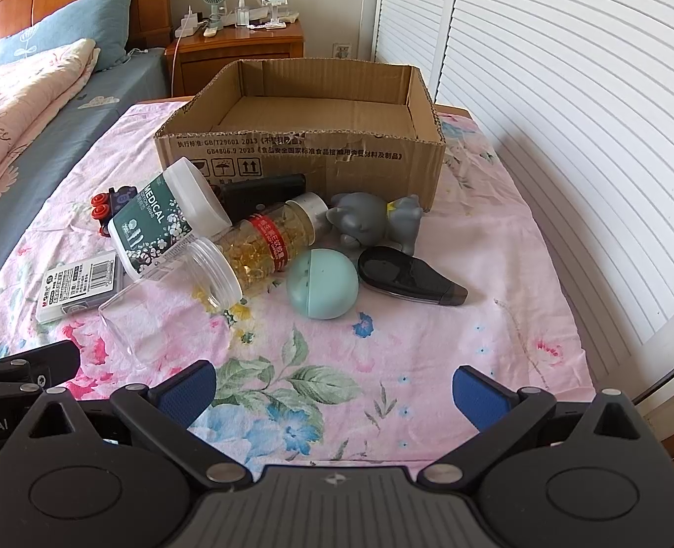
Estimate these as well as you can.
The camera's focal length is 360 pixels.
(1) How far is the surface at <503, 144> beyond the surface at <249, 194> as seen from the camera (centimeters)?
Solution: 30.3 centimeters
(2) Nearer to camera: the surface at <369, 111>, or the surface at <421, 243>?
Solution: the surface at <421, 243>
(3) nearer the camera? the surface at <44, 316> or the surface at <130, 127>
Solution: the surface at <44, 316>
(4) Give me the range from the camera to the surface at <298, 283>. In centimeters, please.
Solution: 25.8 centimeters
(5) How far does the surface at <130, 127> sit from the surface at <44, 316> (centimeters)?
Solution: 34.0 centimeters
